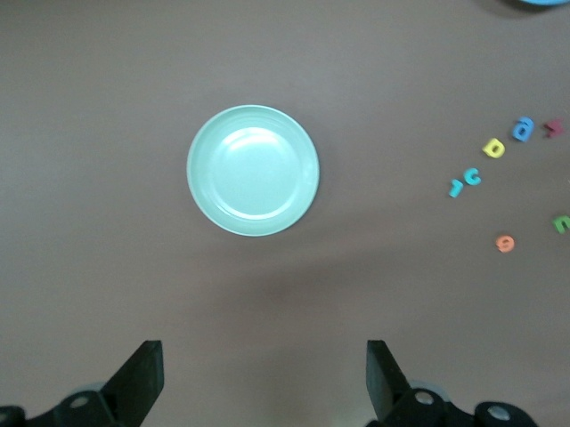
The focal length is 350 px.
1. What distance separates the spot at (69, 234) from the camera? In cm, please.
Approximately 56.7 centimetres
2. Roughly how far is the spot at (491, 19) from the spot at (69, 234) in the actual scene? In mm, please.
Approximately 734 millimetres
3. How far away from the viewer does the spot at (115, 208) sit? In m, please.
Approximately 0.558 metres
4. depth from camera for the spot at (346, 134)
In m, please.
Approximately 0.533 metres
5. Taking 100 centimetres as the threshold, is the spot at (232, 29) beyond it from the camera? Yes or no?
No
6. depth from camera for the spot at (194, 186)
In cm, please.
Approximately 53.2 centimetres
